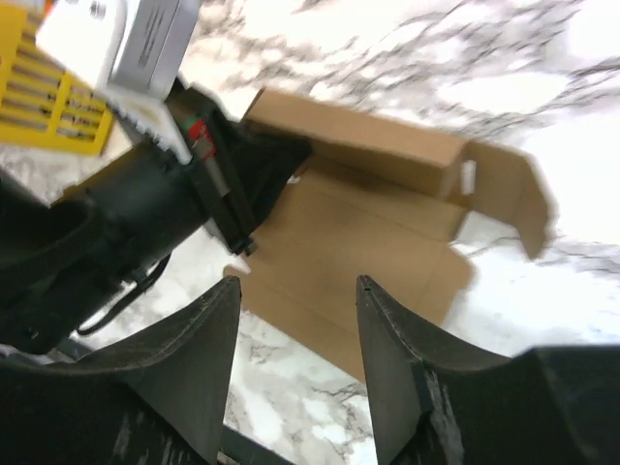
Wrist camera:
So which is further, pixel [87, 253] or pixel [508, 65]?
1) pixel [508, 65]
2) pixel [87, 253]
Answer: 1)
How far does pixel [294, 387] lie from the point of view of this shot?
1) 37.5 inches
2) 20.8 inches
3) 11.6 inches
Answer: 3)
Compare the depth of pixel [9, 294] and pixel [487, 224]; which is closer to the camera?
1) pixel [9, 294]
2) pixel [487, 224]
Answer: 1)
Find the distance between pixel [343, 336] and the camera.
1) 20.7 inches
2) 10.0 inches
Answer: 2)
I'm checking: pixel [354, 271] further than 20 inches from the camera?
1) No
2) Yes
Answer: 1)
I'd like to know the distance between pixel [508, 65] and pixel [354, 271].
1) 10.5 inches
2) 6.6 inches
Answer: 2)
